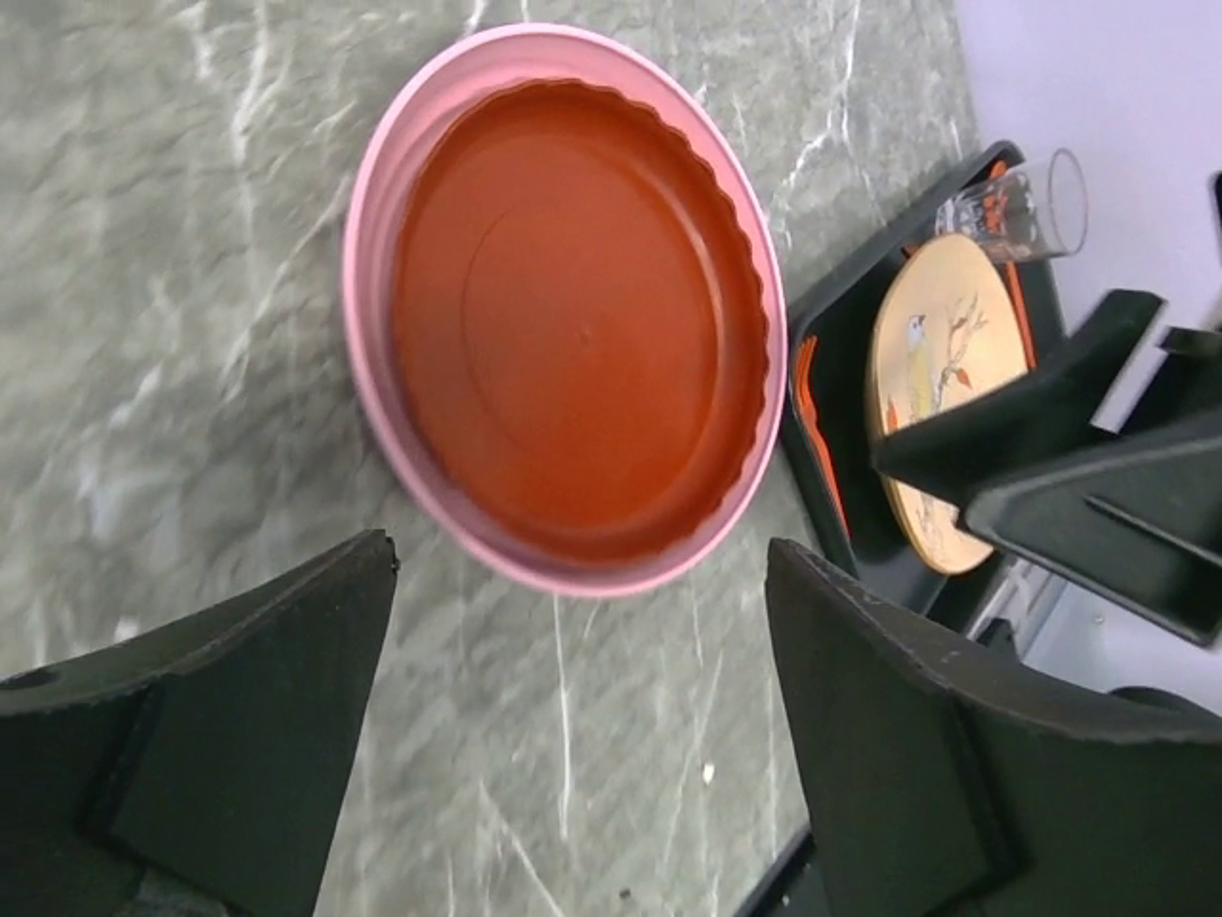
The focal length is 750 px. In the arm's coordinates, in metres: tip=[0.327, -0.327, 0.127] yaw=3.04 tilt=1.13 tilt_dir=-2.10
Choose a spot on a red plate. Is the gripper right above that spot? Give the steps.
Red plate: pixel (579, 314)
Going straight down, the gripper lands at: (354, 541)
Error right in the image ≈ 0.081 m
Error up in the image ≈ 0.087 m
Image right, in the arm's axes = (cos(yaw), sin(yaw)) = (cos(3.04), sin(3.04)) = (-0.995, 0.101)
Image up, in the arm's axes = (-sin(yaw), cos(yaw)) = (-0.101, -0.995)
Move = error right × image right + error up × image up = 0.081 × (-0.995, 0.101) + 0.087 × (-0.101, -0.995) = (-0.089, -0.078) m
Goal = tip + move = (0.327, -0.327) + (-0.089, -0.078) = (0.238, -0.405) m
Length of the move = √((-0.089)² + (-0.078)²) = 0.118 m
Lined up (within 0.02 m)? 0.118 ≥ 0.02, so no
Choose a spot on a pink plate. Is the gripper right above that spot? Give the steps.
Pink plate: pixel (510, 56)
Going straight down, the gripper lands at: (354, 541)
Error right in the image ≈ 0.033 m
Error up in the image ≈ 0.159 m
Image right, in the arm's axes = (cos(yaw), sin(yaw)) = (cos(3.04), sin(3.04)) = (-0.995, 0.101)
Image up, in the arm's axes = (-sin(yaw), cos(yaw)) = (-0.101, -0.995)
Move = error right × image right + error up × image up = 0.033 × (-0.995, 0.101) + 0.159 × (-0.101, -0.995) = (-0.049, -0.155) m
Goal = tip + move = (0.327, -0.327) + (-0.049, -0.155) = (0.278, -0.482) m
Length of the move = √((-0.049)² + (-0.155)²) = 0.163 m
Lined up (within 0.02 m)? 0.163 ≥ 0.02, so no
